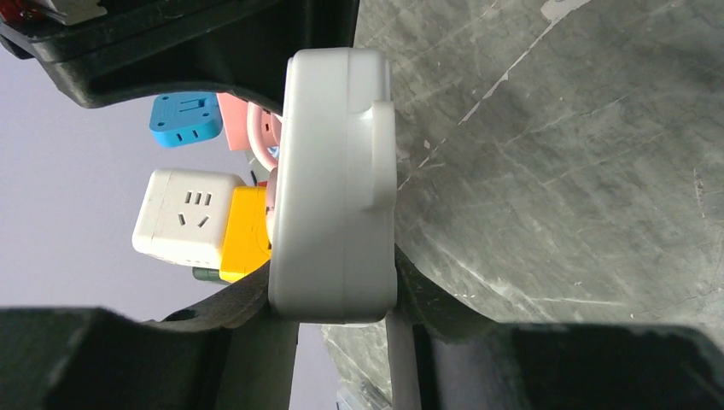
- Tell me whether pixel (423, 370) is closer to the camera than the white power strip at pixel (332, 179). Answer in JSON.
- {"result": true}
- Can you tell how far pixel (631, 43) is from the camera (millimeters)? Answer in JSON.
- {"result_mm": 162}
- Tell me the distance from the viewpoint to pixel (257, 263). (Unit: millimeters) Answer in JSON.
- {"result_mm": 212}
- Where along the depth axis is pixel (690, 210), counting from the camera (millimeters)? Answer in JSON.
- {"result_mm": 160}
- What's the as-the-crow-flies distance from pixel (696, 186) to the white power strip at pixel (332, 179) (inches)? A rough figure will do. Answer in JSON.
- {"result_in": 6}
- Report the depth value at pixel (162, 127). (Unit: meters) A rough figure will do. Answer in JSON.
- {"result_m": 0.28}
